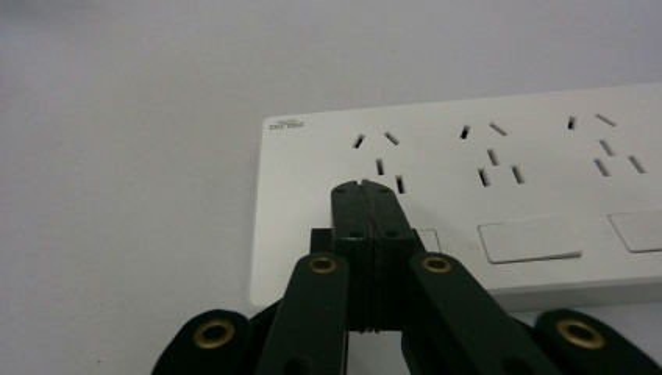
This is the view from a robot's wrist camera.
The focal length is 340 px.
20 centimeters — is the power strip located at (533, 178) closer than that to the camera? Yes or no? yes
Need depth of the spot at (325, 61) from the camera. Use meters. 0.21 meters
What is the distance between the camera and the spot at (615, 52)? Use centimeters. 20 centimeters
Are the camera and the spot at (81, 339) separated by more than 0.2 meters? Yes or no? no
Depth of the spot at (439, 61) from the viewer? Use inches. 8 inches
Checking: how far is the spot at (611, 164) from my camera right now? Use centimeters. 12 centimeters
